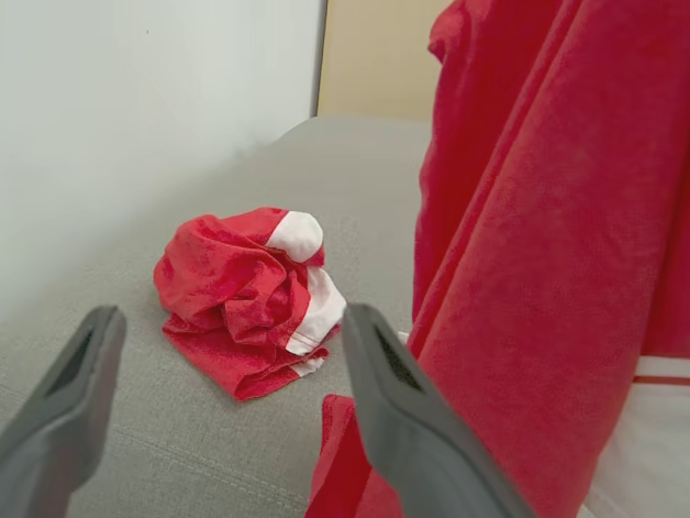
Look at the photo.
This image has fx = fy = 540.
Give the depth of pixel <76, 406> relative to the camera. Somewhere near 7.2 cm.
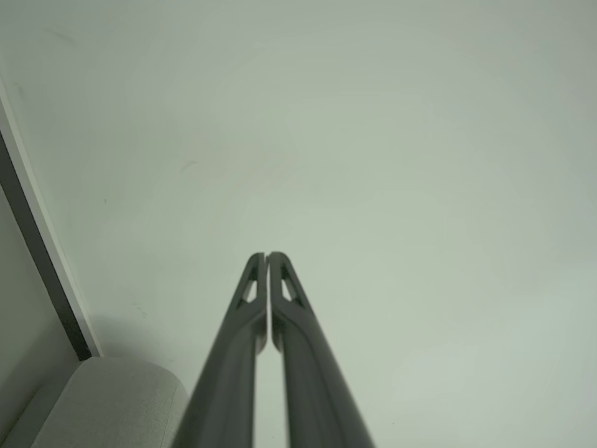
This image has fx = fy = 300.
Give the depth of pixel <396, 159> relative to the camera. Somewhere near 58.8 cm.
